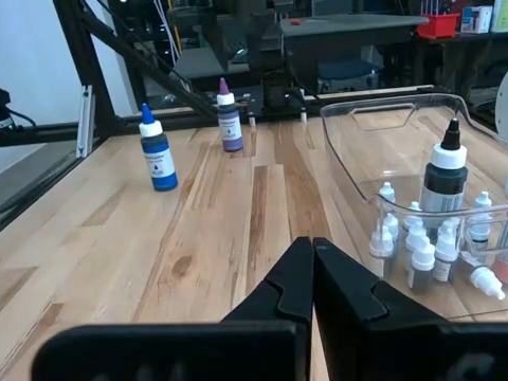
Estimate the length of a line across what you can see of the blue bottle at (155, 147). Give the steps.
Real size ≈ 11.9 cm
Edges: (144, 104), (167, 190)
Size in the image = √((167 − 144)² + (190 − 104)²) = 89 px
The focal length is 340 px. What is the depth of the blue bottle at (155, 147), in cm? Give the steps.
Depth = focal length × real size / size in the image = 340 × 11.9 / 89 = 45.5 cm
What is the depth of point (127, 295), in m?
0.31
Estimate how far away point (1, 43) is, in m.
2.23
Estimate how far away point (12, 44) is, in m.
2.30
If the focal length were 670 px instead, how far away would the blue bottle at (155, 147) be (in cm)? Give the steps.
Depth = focal length × real size / size in the image = 670 × 11.9 / 89 = 89.6 cm
